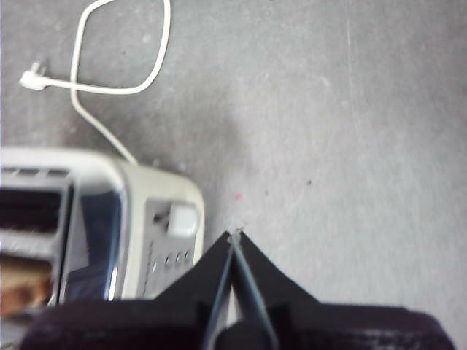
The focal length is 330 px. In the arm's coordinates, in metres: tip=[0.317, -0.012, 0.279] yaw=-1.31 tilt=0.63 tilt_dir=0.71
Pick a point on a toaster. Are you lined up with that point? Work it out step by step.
Toaster: at (101, 227)
Spot straight below the gripper: (305, 238)
Offset right in the image: about -0.134 m
Offset up in the image: about 0.007 m
Image right, in the arm's axes = (cos(yaw), sin(yaw)) = (cos(-1.31), sin(-1.31)) = (0.258, -0.966)
Image up, in the arm's axes = (-sin(yaw), cos(yaw)) = (0.966, 0.258)
Move = offset right * image right + offset up * image up = -0.134 * (0.258, -0.966) + 0.007 * (0.966, 0.258) = (-0.028, 0.131) m
Goal = tip + move = (0.317, -0.012) + (-0.028, 0.131) = (0.289, 0.119) m
Distance to move = sqrt((-0.028)^2 + 0.131^2) = 0.134 m
Lined up (within 0.02 m)? 0.134 >= 0.02, so no
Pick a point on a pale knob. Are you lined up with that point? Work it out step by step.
Pale knob: at (180, 219)
Spot straight below the gripper: (305, 238)
Offset right in the image: about -0.099 m
Offset up in the image: about 0.015 m
Image right, in the arm's axes = (cos(yaw), sin(yaw)) = (cos(-1.31), sin(-1.31)) = (0.258, -0.966)
Image up, in the arm's axes = (-sin(yaw), cos(yaw)) = (0.966, 0.258)
Move = offset right * image right + offset up * image up = -0.099 * (0.258, -0.966) + 0.015 * (0.966, 0.258) = (-0.011, 0.100) m
Goal = tip + move = (0.317, -0.012) + (-0.011, 0.100) = (0.306, 0.088) m
Distance to move = sqrt((-0.011)^2 + 0.100^2) = 0.101 m
Lined up (within 0.02 m)? 0.101 >= 0.02, so no
